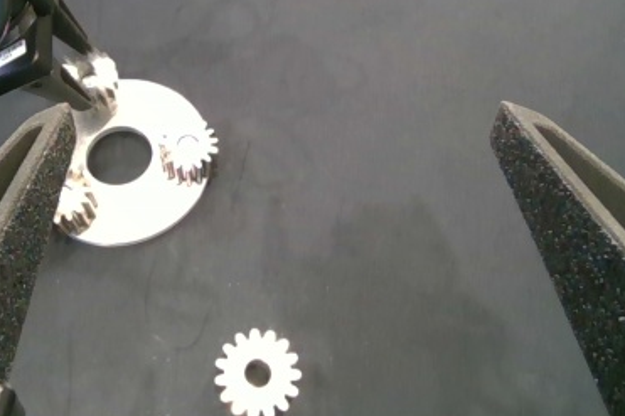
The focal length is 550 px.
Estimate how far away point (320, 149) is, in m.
0.430
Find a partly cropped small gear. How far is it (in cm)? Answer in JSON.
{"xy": [256, 378], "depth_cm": 34.1}
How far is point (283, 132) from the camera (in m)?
0.437
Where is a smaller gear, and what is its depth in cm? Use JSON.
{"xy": [78, 204], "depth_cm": 36.8}
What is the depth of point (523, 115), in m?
0.116
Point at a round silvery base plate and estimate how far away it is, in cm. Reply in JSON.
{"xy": [145, 204], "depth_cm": 39.4}
